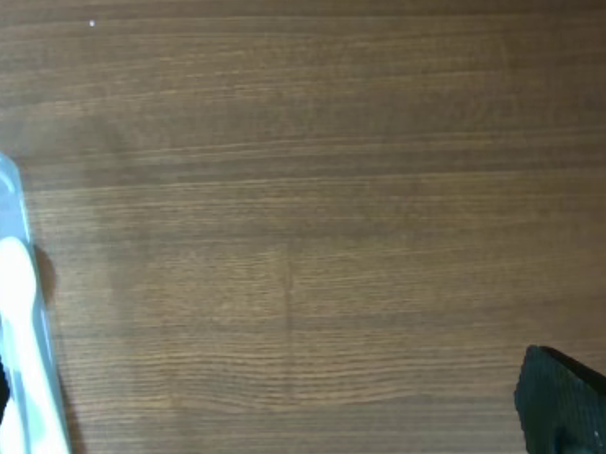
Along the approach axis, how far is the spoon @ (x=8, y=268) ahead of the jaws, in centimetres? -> 21.3 centimetres or so.
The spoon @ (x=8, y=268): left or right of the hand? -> For the spoon @ (x=8, y=268), it's left.
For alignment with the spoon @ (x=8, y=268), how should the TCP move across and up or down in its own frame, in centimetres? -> It's 16.4 centimetres left and 12.6 centimetres down.
